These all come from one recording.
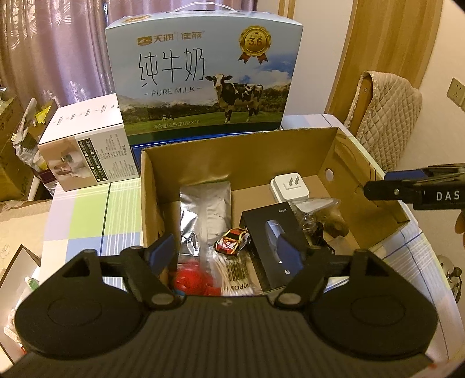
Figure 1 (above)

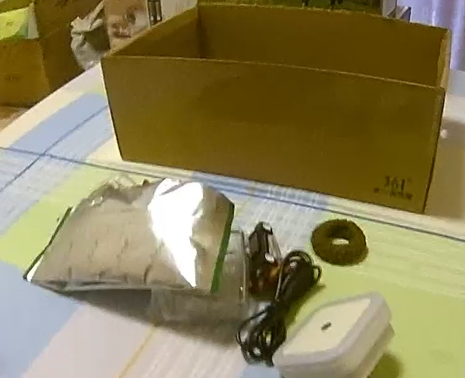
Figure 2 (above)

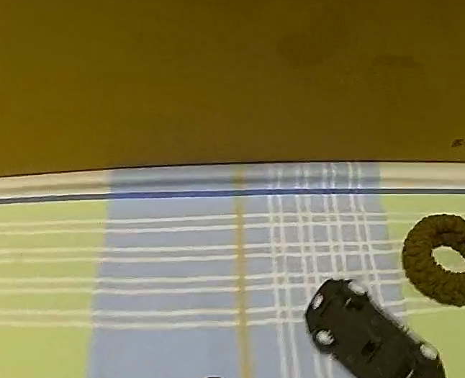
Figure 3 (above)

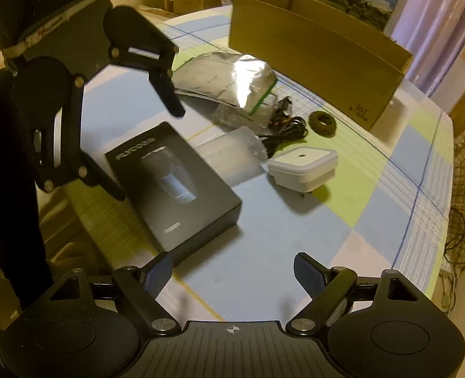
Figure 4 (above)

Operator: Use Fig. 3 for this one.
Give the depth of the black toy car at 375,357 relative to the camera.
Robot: 20 cm.
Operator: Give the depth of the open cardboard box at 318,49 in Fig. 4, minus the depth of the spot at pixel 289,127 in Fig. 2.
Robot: -11 cm.
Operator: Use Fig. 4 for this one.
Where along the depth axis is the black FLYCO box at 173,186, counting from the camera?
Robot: 20 cm.
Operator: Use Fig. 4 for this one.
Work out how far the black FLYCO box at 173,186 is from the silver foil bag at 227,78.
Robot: 16 cm.
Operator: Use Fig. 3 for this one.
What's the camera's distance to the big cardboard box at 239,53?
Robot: 23 cm.
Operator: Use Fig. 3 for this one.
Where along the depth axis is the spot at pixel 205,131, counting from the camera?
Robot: 27 cm.
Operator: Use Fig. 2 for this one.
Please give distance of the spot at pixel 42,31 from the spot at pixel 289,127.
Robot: 112 cm.
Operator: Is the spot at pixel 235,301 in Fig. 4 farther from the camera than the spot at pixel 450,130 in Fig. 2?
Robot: No.
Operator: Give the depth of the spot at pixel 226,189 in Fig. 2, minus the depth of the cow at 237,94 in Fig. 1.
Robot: 17 cm.
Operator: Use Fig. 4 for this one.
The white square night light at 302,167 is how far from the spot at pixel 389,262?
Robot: 16 cm.
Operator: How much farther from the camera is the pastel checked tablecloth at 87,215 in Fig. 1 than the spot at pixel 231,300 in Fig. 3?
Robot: 10 cm.
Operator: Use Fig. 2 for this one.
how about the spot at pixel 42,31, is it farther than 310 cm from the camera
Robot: No.
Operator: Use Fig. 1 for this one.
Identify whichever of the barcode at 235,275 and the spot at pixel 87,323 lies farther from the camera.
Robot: The barcode at 235,275.
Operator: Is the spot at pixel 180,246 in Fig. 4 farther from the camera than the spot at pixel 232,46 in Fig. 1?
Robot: No.
